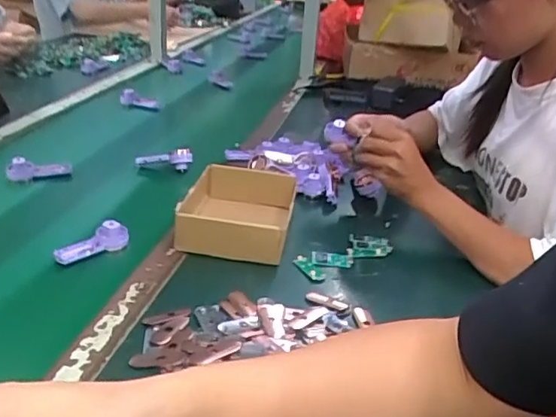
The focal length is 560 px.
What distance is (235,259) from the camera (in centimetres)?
68.5

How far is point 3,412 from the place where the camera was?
0.283m

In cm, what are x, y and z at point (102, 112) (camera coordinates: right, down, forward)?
(-35.9, -19.6, 115.4)

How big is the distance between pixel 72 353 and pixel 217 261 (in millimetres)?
214

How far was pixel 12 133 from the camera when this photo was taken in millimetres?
1008

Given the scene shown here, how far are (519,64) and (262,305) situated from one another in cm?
52.8

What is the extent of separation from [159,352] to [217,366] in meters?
0.204

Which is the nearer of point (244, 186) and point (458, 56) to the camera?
point (244, 186)

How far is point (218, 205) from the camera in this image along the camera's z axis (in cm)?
81.6

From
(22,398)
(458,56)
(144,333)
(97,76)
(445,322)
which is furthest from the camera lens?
(458,56)

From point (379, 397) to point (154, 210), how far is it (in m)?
0.666

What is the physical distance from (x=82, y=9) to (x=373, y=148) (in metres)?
1.307

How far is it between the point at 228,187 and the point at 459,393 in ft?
1.579

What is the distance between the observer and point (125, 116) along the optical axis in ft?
3.886

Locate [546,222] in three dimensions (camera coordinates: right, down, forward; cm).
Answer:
(34.1, 1.8, 70.2)

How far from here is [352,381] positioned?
371 millimetres

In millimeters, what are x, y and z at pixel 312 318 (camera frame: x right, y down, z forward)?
(37, 118, 600)

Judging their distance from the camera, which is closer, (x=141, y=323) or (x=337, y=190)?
(x=141, y=323)

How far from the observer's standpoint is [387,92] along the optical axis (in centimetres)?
141.0

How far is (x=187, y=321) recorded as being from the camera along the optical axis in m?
0.569

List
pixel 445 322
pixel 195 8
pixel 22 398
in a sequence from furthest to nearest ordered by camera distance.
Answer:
pixel 195 8
pixel 445 322
pixel 22 398

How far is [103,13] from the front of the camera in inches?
67.62
